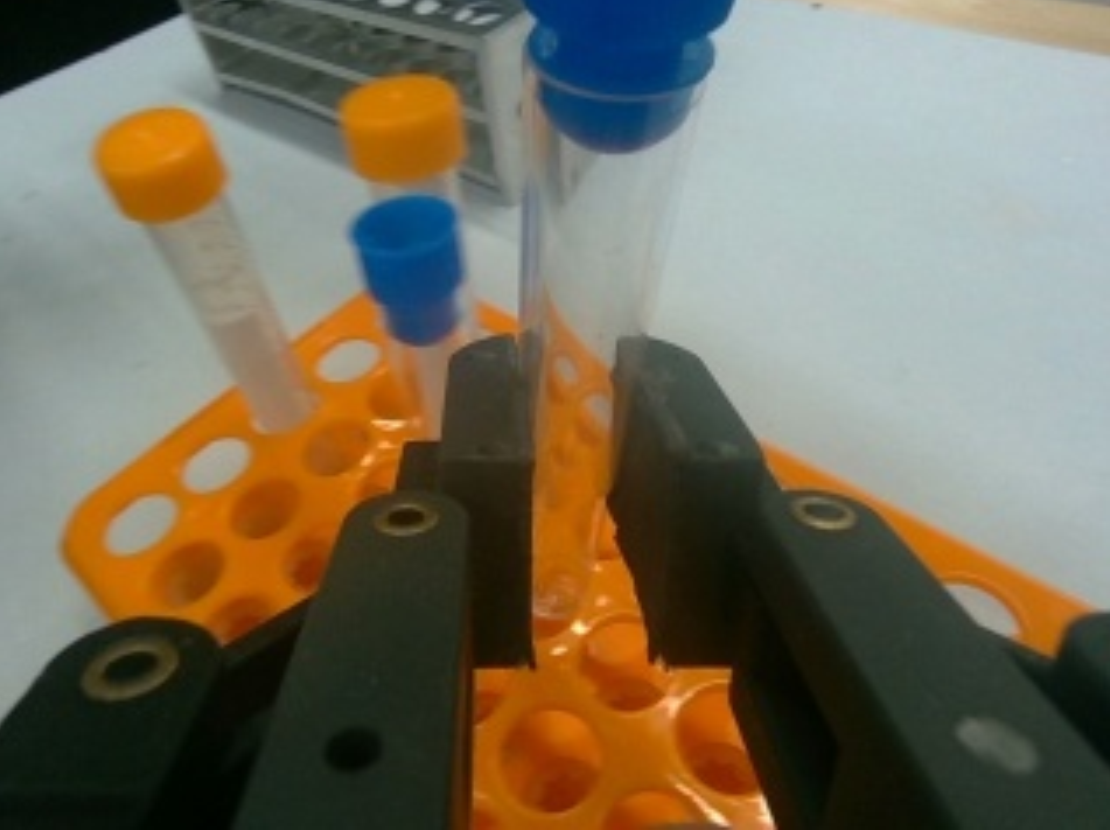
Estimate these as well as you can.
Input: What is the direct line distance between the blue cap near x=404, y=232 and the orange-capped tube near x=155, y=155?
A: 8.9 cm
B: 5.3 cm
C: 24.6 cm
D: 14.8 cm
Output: B
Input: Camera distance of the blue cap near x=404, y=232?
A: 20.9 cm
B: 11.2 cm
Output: B
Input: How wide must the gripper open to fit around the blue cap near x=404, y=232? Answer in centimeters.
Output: 1.4 cm
